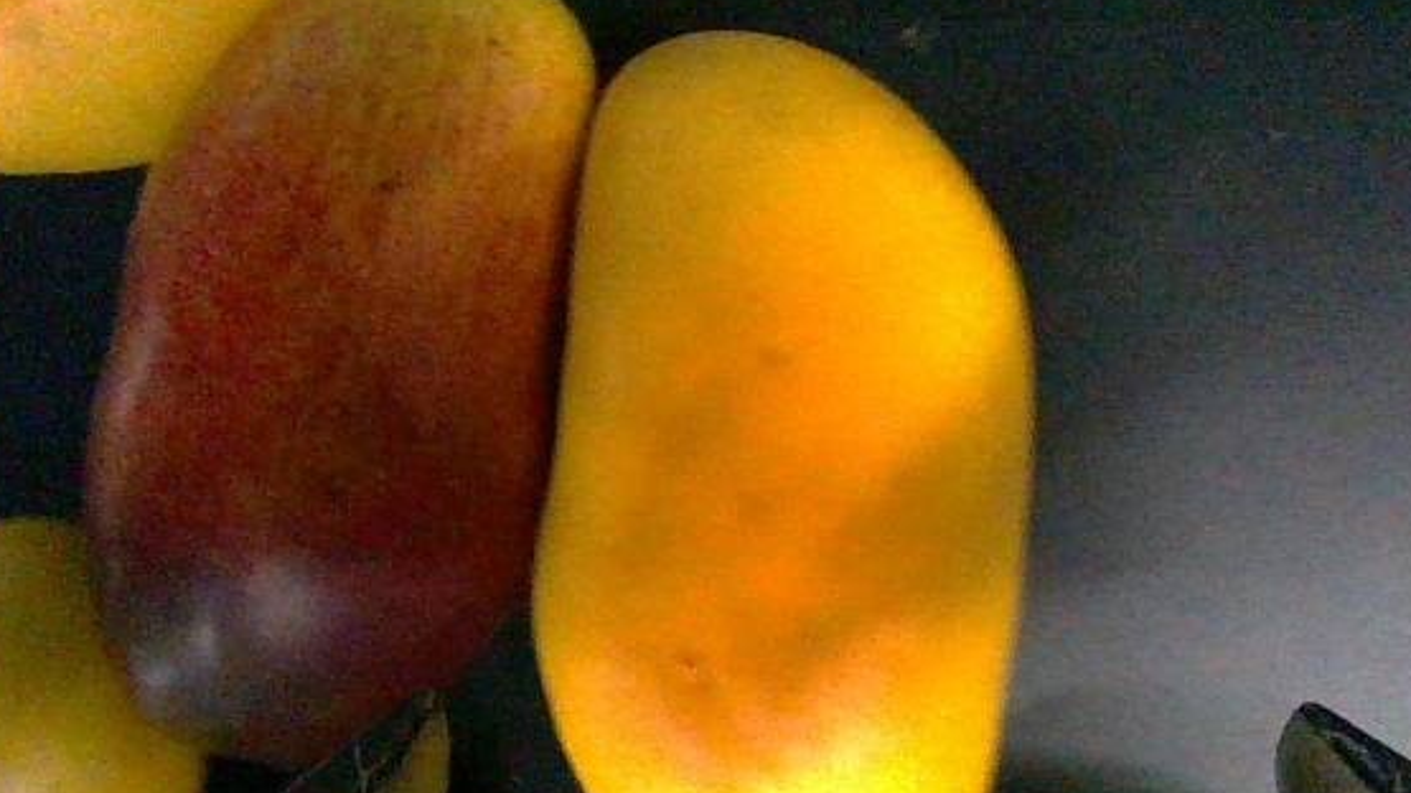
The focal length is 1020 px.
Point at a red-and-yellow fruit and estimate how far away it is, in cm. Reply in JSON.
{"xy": [334, 344], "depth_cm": 12.0}
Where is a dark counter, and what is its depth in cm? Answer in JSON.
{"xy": [1290, 265], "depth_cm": 14.6}
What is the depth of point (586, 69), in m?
0.134
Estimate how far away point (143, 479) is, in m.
0.126
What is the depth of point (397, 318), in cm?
12.0
